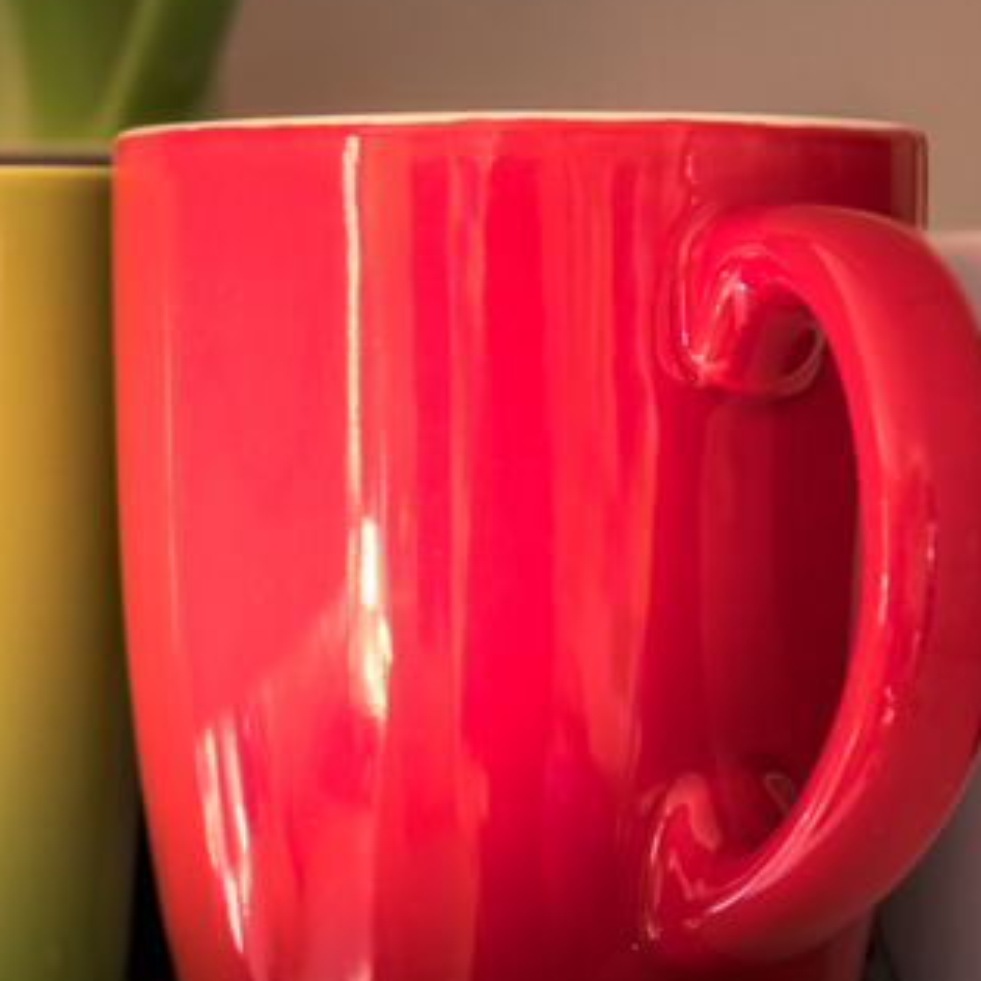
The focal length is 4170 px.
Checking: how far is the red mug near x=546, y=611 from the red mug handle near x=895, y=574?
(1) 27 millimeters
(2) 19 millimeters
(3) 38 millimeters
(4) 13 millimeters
(3) 38 millimeters
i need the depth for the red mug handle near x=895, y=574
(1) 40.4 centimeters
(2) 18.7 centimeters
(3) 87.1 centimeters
(1) 40.4 centimeters
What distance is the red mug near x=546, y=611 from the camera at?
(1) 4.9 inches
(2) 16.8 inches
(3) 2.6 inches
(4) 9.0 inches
(2) 16.8 inches
